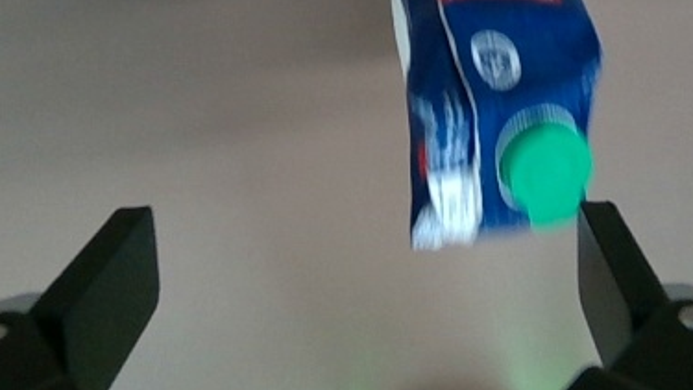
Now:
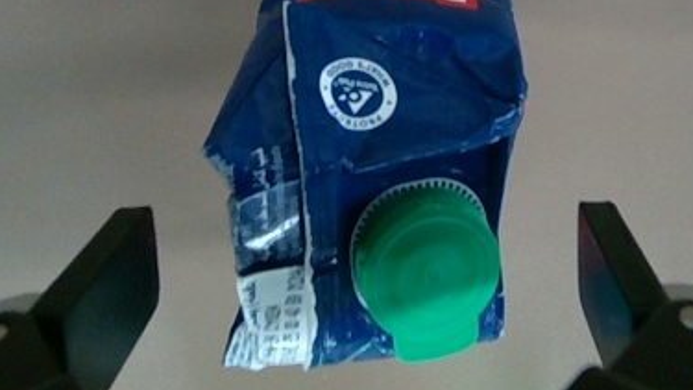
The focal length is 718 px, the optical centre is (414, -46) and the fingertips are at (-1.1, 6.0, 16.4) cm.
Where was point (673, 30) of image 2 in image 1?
out of view
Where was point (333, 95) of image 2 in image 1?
[481, 64]
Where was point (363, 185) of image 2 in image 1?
[507, 121]
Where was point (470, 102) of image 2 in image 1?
[566, 65]
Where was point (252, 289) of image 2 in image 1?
[440, 191]
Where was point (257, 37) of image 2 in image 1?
[423, 24]
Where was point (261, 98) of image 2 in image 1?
[437, 68]
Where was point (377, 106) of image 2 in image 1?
[509, 70]
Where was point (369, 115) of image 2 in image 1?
[505, 77]
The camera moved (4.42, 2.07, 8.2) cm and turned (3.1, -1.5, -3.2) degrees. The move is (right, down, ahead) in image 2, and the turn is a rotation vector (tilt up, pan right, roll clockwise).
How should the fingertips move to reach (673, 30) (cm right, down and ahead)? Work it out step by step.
Same point in image 1: out of view, so can't triangulate
Depth ≈ 36.2 cm
Right of the camera = (x − centre x) × depth / focal length = (673 − 414) × 36.2 / 718 = 13.1 cm
Down from the camera = (y − centre y) × depth / focal length = (30 − (-46)) × 36.2 / 718 = 3.8 cm
Offset = (right, down, depth) − fingertips = (13.1, 3.8, 36.2) − (-1.1, 6.0, 16.4) = (14.2, -2.2, 19.8) cm
Between the fingers? no
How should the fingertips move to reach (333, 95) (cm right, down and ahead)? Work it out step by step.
Same point in image 1: (481, 64)
Lens distortion: small
Without the rotation = (481, 64) rotated by (-3.1, 1.5, 3.2) degrees = (493, 109)
Disparity in x = 493 − 333 = 160 px
Pixels from centre = 493 − 414 = 79 px
Depth = (focal length × move right − pixels from centre × move ahead) / disparity = (718 × 4.42 − 79 × 8.2) / 160 = (3173.56 − 647.8) / 160 = 2525.76 / 160 = 15.8 cm
Right of the camera = (x − centre x) × depth / focal length = (333 − 414) × 15.8 / 718 = -1.8 cm
Down from the camera = (y − centre y) × depth / focal length = (95 − (-46)) × 15.8 / 718 = 3.1 cm
Offset = (right, down, depth) − fingertips = (-1.8, 3.1, 15.8) − (-1.1, 6.0, 16.4) = (-0.7, -2.9, -0.6) cm
Between the fingers? no
